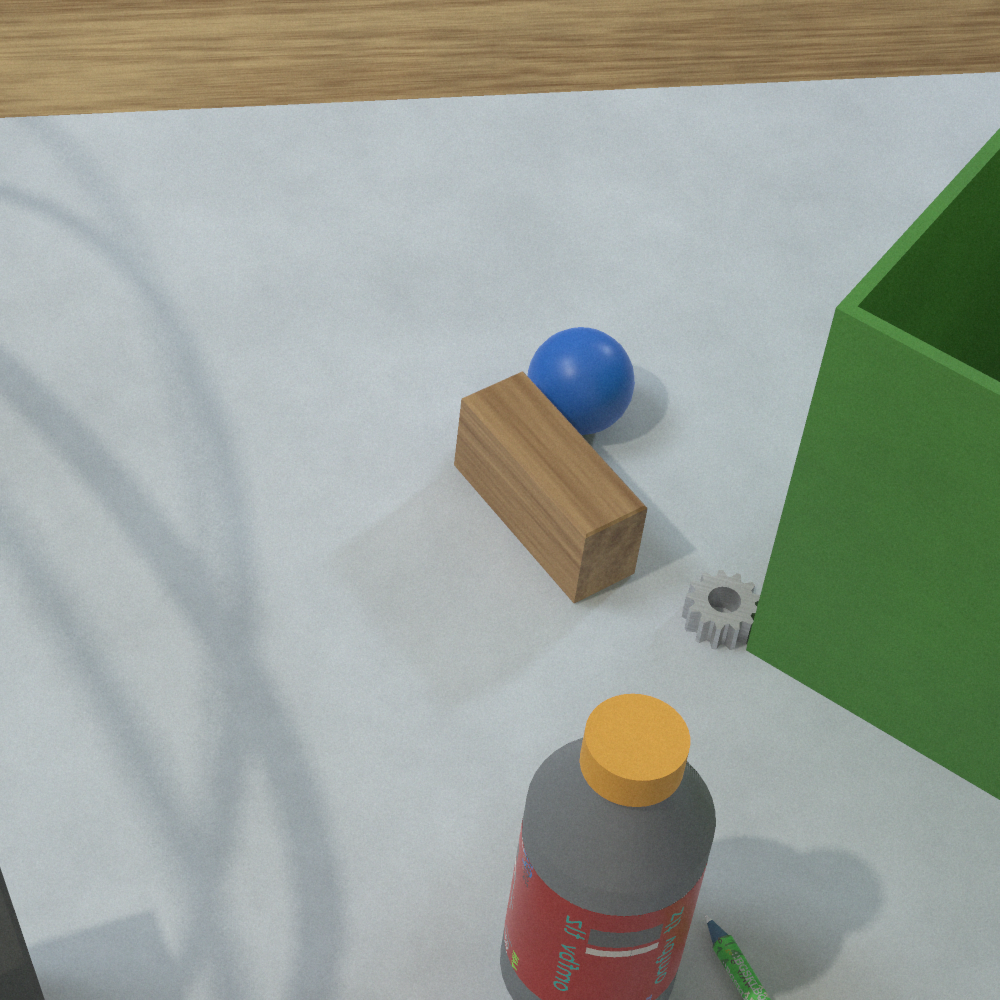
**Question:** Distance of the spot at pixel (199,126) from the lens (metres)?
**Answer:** 1.07m

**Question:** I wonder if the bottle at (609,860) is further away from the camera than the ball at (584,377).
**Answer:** no

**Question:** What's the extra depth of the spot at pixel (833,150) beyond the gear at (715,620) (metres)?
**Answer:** 0.19m

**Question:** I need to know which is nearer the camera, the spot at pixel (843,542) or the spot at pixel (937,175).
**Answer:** the spot at pixel (843,542)

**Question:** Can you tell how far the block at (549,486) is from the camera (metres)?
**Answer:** 0.91m

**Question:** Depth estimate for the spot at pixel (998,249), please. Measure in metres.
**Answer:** 0.92m

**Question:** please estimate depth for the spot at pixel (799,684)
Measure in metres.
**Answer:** 0.91m

